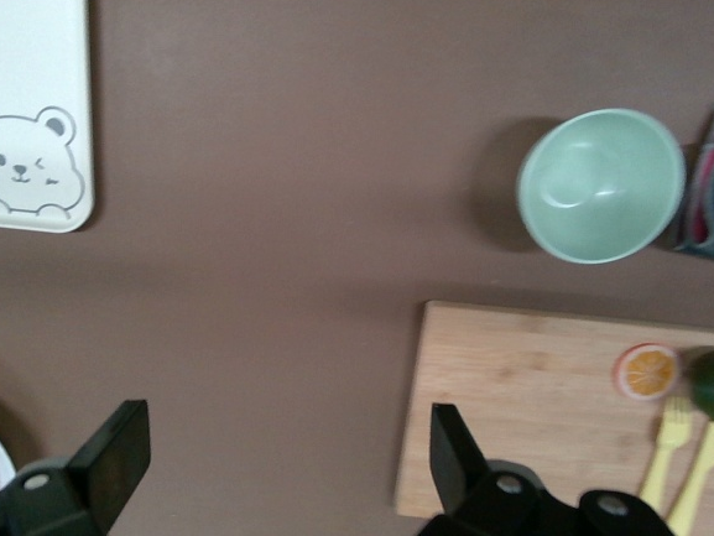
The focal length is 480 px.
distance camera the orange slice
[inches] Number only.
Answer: 17.4
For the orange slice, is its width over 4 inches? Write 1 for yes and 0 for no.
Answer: 0
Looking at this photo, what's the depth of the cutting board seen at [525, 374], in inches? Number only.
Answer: 17.9
